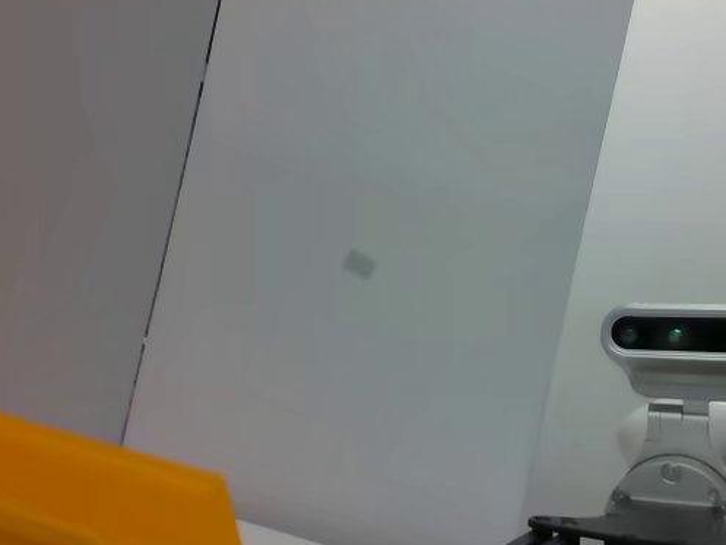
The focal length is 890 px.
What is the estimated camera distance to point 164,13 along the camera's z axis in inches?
31.92

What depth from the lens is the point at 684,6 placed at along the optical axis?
2.02 metres

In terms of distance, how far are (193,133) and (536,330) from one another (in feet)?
1.29

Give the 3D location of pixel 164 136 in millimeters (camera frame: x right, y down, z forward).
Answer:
(-189, -130, 857)

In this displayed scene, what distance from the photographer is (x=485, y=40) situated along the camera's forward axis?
85.1 cm

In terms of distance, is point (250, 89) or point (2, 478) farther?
point (250, 89)

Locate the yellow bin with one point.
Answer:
[94, 531]

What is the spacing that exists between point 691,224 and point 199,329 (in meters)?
1.45

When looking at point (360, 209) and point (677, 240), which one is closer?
point (360, 209)

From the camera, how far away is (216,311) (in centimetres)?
89.0

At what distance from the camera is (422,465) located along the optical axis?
0.84m

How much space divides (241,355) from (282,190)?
16.8cm

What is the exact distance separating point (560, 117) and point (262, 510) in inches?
18.65

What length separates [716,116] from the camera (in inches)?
78.89

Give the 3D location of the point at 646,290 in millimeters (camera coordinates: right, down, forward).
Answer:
(652, 40, 2036)

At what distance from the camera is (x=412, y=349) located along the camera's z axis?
33.55 inches

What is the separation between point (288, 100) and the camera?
886mm

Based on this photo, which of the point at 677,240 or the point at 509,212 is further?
the point at 677,240
